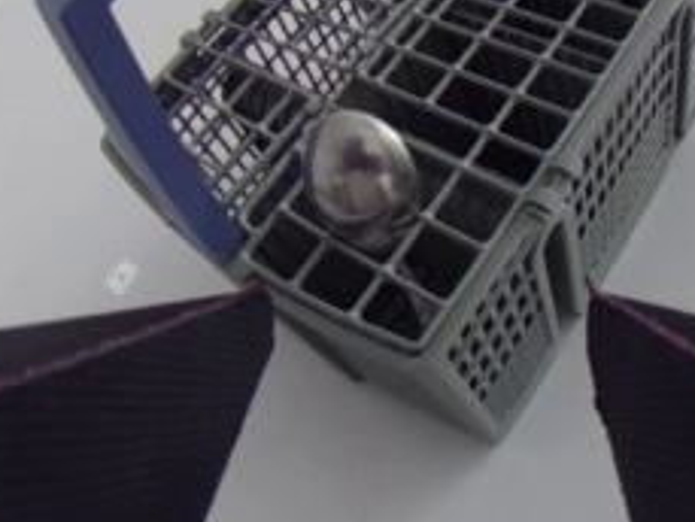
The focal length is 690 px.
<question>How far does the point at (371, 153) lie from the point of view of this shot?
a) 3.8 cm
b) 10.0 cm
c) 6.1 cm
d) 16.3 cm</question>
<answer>d</answer>
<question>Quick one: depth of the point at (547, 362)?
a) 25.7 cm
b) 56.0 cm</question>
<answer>a</answer>
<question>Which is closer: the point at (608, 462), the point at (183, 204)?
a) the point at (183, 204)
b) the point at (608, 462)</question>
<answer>a</answer>
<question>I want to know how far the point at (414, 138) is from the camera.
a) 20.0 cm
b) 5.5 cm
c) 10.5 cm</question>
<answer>a</answer>
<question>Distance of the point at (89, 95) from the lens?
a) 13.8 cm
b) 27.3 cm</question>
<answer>a</answer>
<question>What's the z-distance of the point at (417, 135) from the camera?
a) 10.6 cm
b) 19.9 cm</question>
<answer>b</answer>
